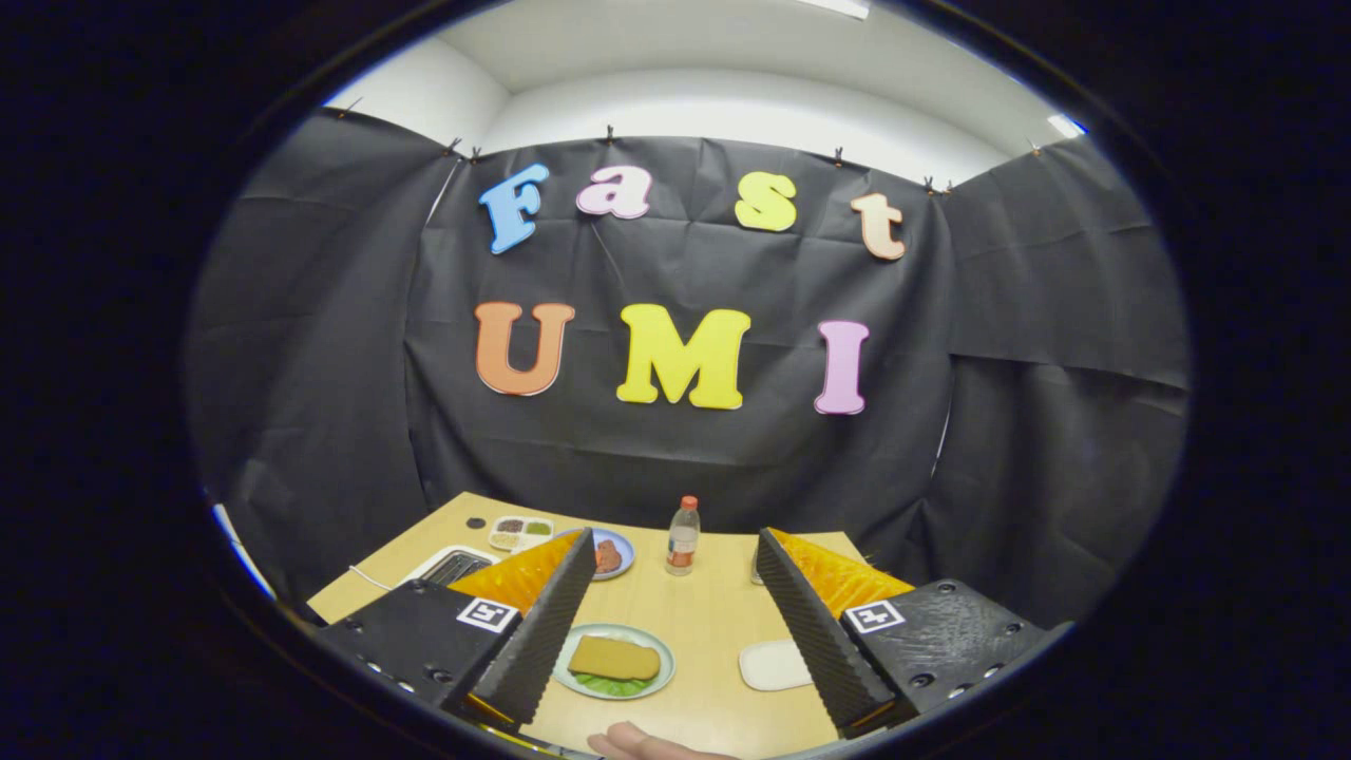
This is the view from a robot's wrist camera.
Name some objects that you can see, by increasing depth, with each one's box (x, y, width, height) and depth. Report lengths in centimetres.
plastic bottle: [666, 495, 34, 80]; 63.1 cm
brown meat: [596, 539, 26, 34]; 66.2 cm
white divided tray: [489, 515, 65, 39]; 68.8 cm
yellow foam letter: [735, 172, 61, 59]; 87.4 cm
orange foam letter: [475, 302, 100, 94]; 90.9 cm
yellow foam letter: [616, 304, 134, 106]; 94.4 cm

